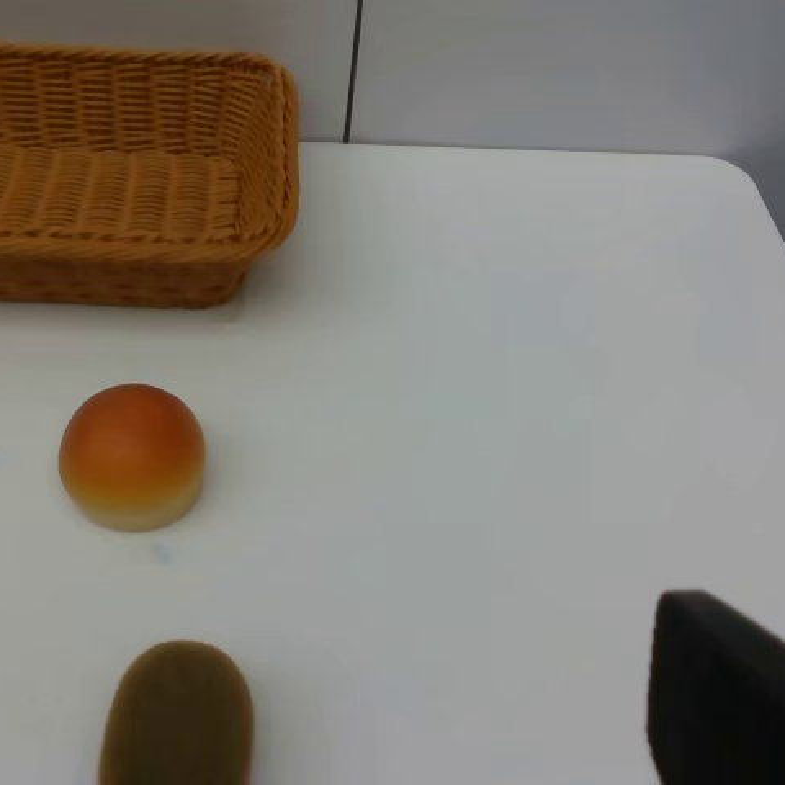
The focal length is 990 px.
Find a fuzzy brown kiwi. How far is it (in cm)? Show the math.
Location: (180, 728)
Endpoints: (110, 713), (252, 713)
Size in pixels = 252 - 110 = 142 px
Real size ≈ 5.0 cm
Distance from the camera = focal length * real size / size in pixels = 990 * 5.0 / 142 = 34.9 cm
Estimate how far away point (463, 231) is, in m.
0.61
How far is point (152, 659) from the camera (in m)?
0.37
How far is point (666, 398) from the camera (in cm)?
51.9
